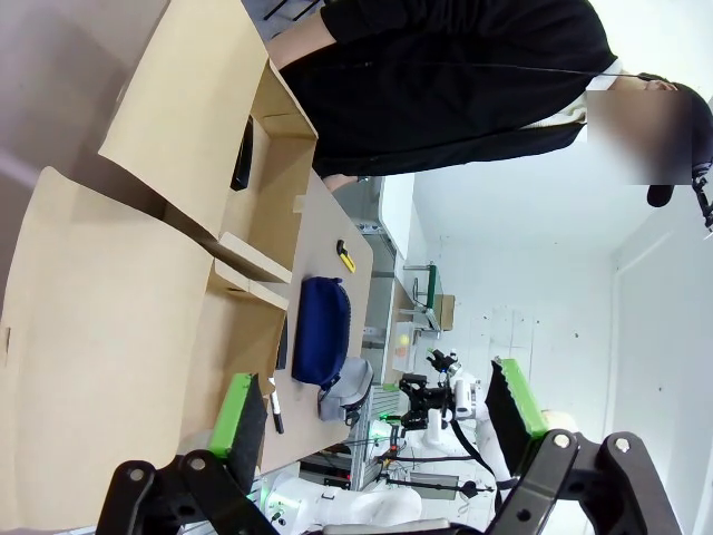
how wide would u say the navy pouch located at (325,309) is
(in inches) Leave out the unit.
4.1
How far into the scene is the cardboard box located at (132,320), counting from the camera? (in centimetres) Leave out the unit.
28.2
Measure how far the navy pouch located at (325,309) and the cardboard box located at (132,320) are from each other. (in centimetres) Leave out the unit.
55.6
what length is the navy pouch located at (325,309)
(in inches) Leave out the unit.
8.4
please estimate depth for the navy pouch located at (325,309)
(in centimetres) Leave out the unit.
82.6
